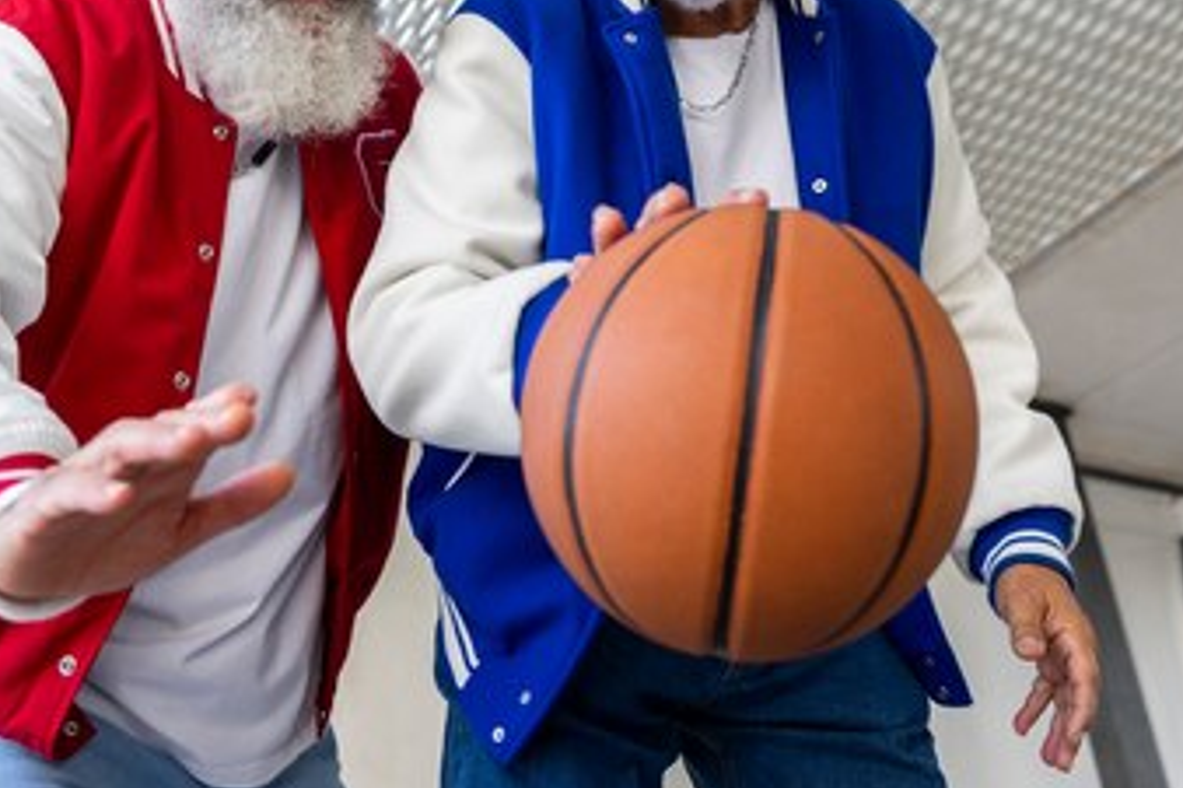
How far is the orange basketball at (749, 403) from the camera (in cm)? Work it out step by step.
Edge pixels: (752, 200), (752, 664)
Physical span ~ 28.7 cm
Span in pixels = 664 - 200 = 464 px
Focal length ~ 1690 px
Depth = focal length * physical span / span in pixels = 1690 * 28.7 / 464 = 104.5 cm
